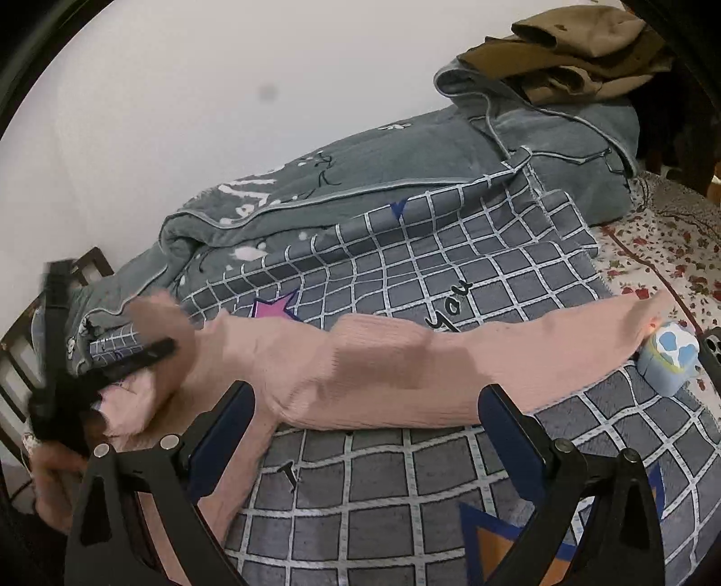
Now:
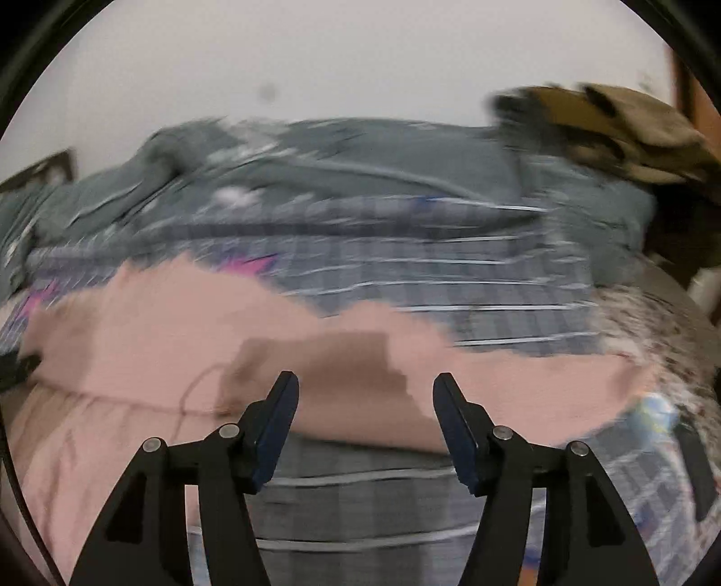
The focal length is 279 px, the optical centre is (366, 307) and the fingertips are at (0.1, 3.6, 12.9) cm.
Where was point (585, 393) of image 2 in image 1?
[596, 341]
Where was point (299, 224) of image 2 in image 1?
[306, 259]
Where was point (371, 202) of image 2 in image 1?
[360, 220]
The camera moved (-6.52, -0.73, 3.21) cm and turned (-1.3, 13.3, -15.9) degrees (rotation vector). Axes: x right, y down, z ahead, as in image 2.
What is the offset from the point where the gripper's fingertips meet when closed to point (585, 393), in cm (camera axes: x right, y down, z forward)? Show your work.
Same point in image 1: (596, 341)
Lens distortion: too large to triangulate
Depth ≈ 17.4 cm
Right of the camera ≈ 18.7 cm
Down from the camera ≈ 7.4 cm
From the fingertips = (right, down, depth) - fingertips = (18.7, 7.4, 17.4) - (0.1, 3.6, 12.9) = (18.6, 3.8, 4.5) cm
Between the fingers? no
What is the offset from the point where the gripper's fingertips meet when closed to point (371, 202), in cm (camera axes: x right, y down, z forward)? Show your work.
Same point in image 1: (360, 220)
Lens distortion: small
With the camera's turn undone = (360, 220) rotated by (1.3, -13.3, 15.9) degrees = (320, 204)
Parallax in x = 320 - 371 = -51 px
Pixels from centre = 320 - 366 = -46 px
Depth = (focal length * move right - pixels from centre * move ahead) / parallax = (279 * (-6.52) - (-46) * 3.21) / (-51) = (-1819.08 - (-147.66)) / (-51) = -1671.42 / (-51) = 32.8 cm
Right of the camera ≈ 0.7 cm
Down from the camera ≈ -12.9 cm
From the fingertips = (right, down, depth) - fingertips = (0.7, -12.9, 32.8) - (0.1, 3.6, 12.9) = (0.6, -16.5, 19.9) cm
Between the fingers? no
